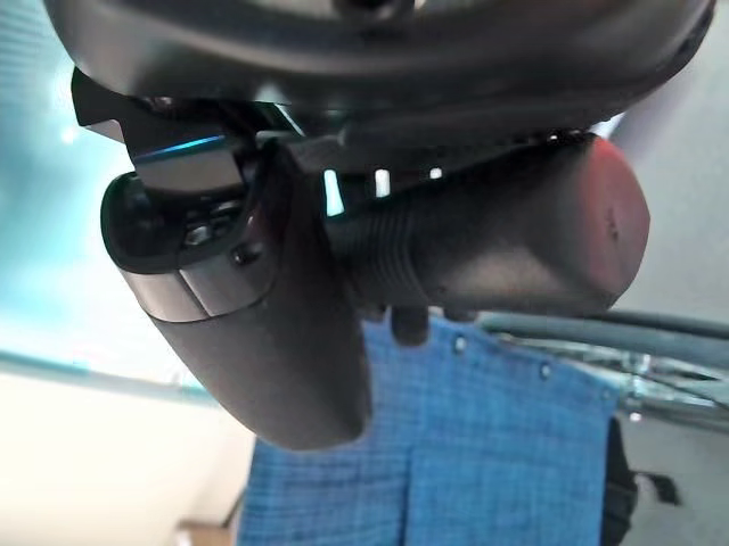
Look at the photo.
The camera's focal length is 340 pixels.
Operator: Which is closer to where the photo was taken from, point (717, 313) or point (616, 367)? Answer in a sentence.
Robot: The nearer to the camera, of point (717, 313) and point (616, 367), is point (717, 313).
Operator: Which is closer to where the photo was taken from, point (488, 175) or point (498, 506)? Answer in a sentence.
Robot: The nearer to the camera, of point (488, 175) and point (498, 506), is point (488, 175).
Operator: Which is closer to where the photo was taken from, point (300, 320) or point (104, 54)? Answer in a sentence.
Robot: The nearer to the camera, of point (300, 320) and point (104, 54), is point (104, 54).
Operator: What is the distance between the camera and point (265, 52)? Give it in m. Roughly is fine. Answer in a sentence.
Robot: Point (265, 52) sits 0.04 metres from the camera.
